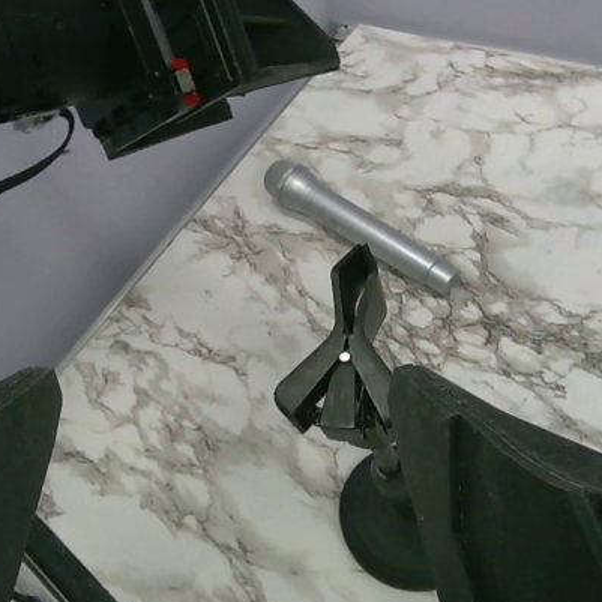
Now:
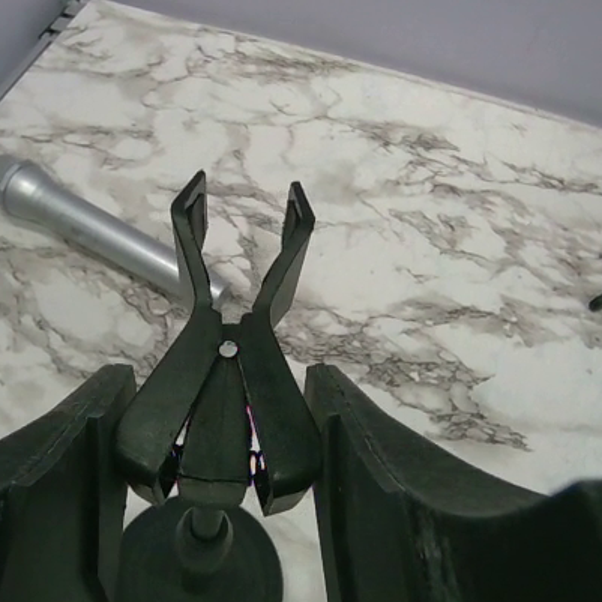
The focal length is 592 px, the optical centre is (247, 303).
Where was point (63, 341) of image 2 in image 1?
[317, 307]
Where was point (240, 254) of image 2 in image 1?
[473, 247]
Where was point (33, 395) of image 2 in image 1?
[292, 346]
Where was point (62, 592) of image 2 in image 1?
on the gripper
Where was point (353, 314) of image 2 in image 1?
[575, 307]
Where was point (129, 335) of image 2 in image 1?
hidden
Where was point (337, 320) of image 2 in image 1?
[558, 311]
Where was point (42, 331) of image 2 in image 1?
[302, 297]
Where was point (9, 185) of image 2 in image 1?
[285, 184]
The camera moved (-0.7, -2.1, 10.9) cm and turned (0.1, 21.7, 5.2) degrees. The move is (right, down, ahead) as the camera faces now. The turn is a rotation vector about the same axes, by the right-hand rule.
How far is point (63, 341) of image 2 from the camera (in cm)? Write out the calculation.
In image 1: (317, 307)
Lens distortion: small
Without the rotation = (317, 307) rotated by (-0.1, -21.7, -5.2) degrees = (89, 312)
Disparity in y = 312 - 341 = -29 px
Pixels from centre = 312 - 303 = 9 px
Depth = (focal length * move down - pixels from centre * move ahead) / disparity = (592 * (-2.1) - 9 * 10.9) / (-29) = (-1243.2 - 98.1) / (-29) = -1341.3 / (-29) = 46.3 cm
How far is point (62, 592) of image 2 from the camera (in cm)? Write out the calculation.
In image 1: it moves with the camera, so can't triangulate
Estimated depth: about 8.4 cm
